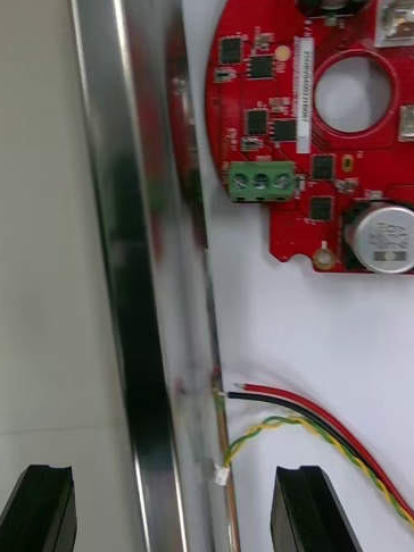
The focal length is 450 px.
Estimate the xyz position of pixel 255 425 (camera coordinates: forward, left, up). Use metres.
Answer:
(0.139, -0.015, -0.045)

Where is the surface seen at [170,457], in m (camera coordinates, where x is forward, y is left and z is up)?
(0.108, 0.009, -0.043)

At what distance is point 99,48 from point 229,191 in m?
0.04

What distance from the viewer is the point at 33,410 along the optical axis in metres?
0.14

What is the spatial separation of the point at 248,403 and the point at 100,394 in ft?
0.15

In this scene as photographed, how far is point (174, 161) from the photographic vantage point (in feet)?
0.36

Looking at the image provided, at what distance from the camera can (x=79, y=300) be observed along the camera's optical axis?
5.15 inches

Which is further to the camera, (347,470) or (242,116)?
(347,470)

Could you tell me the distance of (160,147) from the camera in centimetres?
10.2

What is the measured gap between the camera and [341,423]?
14.0 centimetres

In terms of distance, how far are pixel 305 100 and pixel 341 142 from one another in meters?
0.01

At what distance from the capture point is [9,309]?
0.13 meters

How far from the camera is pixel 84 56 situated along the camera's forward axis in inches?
3.46

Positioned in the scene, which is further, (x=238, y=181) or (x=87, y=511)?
(x=87, y=511)

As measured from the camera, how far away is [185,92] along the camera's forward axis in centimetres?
11.3

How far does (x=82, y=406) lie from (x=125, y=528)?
0.152 ft
